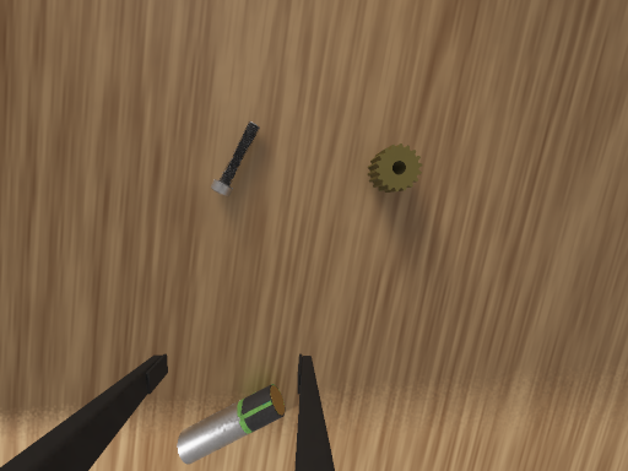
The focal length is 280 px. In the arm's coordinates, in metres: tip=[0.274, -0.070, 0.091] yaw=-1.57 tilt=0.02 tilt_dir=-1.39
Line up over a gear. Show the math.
Gear: pixel (402, 166)
Where the gripper would land: (254, 316)
Offset right in the picture ≈ 0.091 m
Offset up in the picture ≈ 0.100 m
Picture right, in the arm's axes = (cos(yaw), sin(yaw)) = (cos(-1.57), sin(-1.57)) = (0.001, -1.000)
Picture up, in the arm's axes = (-sin(yaw), cos(yaw)) = (1.000, 0.001)
Move = offset right × picture right + offset up × picture up = 0.091 × (0.001, -1.000) + 0.100 × (1.000, 0.001) = (0.100, -0.091) m
New position = tip + move = (0.274, -0.070) + (0.100, -0.091) = (0.374, -0.161) m
Distance to move = √(0.100² + (-0.091)²) = 0.135 m
Lined up before the move (within 0.02 m)? 0.135 ≥ 0.02, so no
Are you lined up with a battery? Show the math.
Battery: pixel (231, 423)
Where the gripper would land: (254, 316)
Offset right in the picture ≈ -0.012 m
Offset up in the picture ≈ -0.063 m
Picture right, in the arm's axes = (cos(yaw), sin(yaw)) = (cos(-1.57), sin(-1.57)) = (0.001, -1.000)
Picture up, in the arm's axes = (-sin(yaw), cos(yaw)) = (1.000, 0.001)
Move = offset right × picture right + offset up × picture up = -0.012 × (0.001, -1.000) + (-0.063) × (1.000, 0.001) = (-0.063, 0.012) m
New position = tip + move = (0.274, -0.070) + (-0.063, 0.012) = (0.211, -0.058) m
Distance to move = √((-0.063)² + 0.012²) = 0.064 m
Lined up (within 0.02 m)? 0.064 ≥ 0.02, so no
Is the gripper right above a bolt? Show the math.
Bolt: pixel (237, 161)
Where the gripper would land: (254, 316)
Offset right in the picture ≈ -0.007 m
Offset up in the picture ≈ 0.103 m
Picture right, in the arm's axes = (cos(yaw), sin(yaw)) = (cos(-1.57), sin(-1.57)) = (0.001, -1.000)
Picture up, in the arm's axes = (-sin(yaw), cos(yaw)) = (1.000, 0.001)
Move = offset right × picture right + offset up × picture up = -0.007 × (0.001, -1.000) + 0.103 × (1.000, 0.001) = (0.103, 0.007) m
New position = tip + move = (0.274, -0.070) + (0.103, 0.007) = (0.377, -0.063) m
Distance to move = √(0.103² + 0.007²) = 0.103 m
Lined up (within 0.02 m)? 0.103 ≥ 0.02, so no
